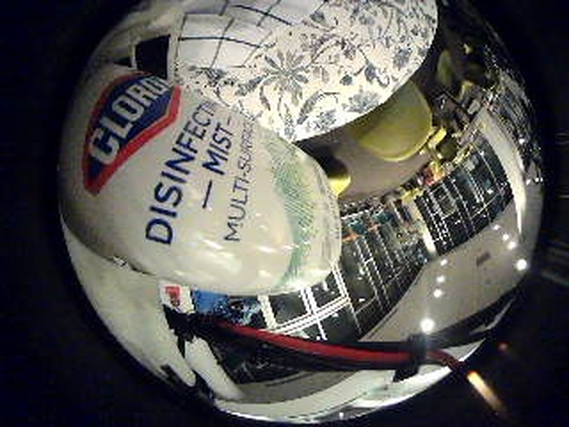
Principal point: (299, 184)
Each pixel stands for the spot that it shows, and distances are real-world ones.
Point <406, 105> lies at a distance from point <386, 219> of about 4.53 metres.
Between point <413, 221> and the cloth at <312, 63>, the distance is 5.77 metres.
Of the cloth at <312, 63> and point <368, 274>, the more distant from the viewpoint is point <368, 274>.
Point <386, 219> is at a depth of 4.00 metres.
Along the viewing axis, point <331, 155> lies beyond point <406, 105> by 1.21 metres.
